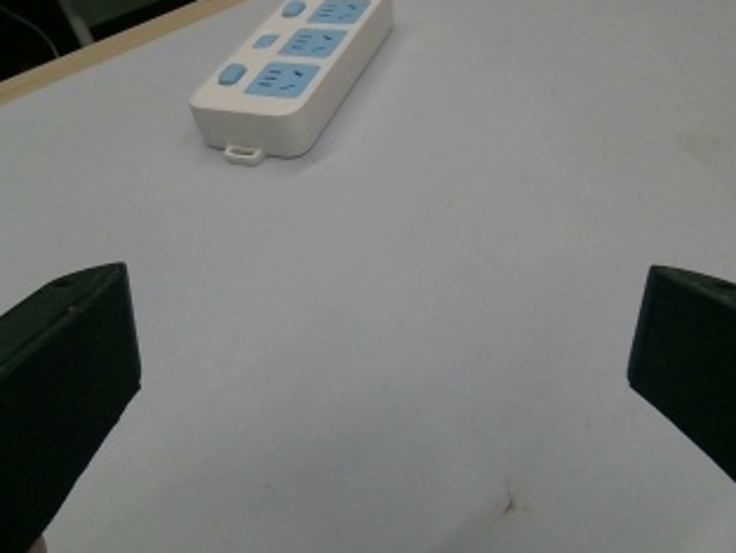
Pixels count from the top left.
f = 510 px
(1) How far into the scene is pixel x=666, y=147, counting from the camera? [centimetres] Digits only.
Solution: 25.4
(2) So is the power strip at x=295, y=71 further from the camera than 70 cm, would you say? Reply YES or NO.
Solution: NO
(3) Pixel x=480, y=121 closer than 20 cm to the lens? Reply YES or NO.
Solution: NO
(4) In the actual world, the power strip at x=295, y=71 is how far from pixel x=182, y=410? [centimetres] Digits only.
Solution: 19.3
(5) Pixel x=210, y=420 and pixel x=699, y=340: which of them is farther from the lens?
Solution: pixel x=210, y=420
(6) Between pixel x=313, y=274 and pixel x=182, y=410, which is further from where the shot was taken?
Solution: pixel x=313, y=274
